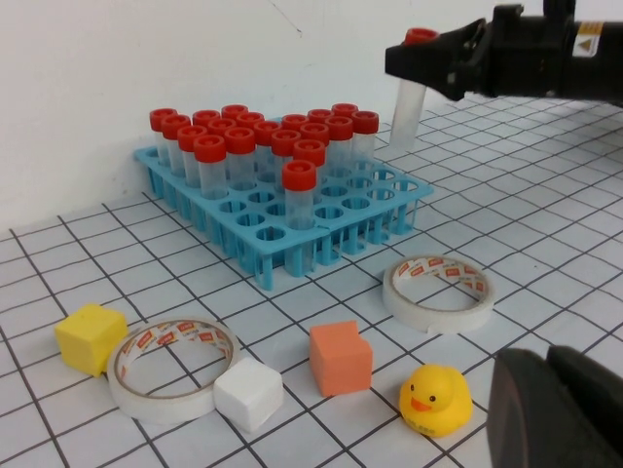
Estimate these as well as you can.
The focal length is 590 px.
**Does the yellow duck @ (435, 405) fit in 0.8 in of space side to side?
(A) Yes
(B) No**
B

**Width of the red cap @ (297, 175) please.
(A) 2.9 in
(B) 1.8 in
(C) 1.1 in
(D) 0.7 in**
C

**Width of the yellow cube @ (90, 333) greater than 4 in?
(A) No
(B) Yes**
A

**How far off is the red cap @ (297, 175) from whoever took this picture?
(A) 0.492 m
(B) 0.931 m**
A

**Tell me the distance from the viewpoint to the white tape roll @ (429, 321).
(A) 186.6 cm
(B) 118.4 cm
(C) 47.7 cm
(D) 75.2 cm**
C

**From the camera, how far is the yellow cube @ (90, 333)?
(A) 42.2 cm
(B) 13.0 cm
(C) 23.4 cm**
A

